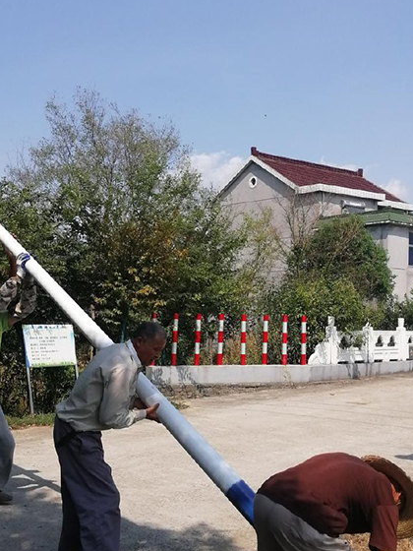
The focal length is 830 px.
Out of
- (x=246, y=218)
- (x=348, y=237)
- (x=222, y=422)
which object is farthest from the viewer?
(x=348, y=237)

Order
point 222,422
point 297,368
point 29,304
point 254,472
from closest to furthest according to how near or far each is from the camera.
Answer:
1. point 29,304
2. point 254,472
3. point 222,422
4. point 297,368

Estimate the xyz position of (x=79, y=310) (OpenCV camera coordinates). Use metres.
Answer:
(-0.82, 0.22, 5.34)

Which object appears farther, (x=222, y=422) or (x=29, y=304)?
(x=222, y=422)

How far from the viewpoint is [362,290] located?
29.6 meters

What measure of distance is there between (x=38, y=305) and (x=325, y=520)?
10.4 m

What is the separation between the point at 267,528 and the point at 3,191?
973 cm

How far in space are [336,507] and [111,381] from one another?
1.60 metres

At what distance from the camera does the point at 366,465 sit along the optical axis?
4.02 m

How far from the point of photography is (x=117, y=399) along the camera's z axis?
4.86 metres

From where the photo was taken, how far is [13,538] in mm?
5997

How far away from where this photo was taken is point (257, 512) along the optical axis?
13.3 ft

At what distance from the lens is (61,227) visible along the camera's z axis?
15.2 meters

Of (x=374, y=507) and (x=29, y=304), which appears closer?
(x=374, y=507)

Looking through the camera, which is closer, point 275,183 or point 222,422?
point 222,422

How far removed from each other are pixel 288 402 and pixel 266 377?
276cm

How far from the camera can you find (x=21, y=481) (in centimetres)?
790

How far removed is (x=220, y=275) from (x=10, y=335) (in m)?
6.10

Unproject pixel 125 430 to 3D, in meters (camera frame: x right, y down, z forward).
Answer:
(-1.08, 2.07, 11.11)

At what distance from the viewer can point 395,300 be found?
101 ft

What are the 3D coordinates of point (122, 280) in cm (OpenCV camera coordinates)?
(-150, 10, 1485)

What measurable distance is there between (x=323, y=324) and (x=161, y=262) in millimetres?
6589

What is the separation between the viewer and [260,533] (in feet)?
13.5
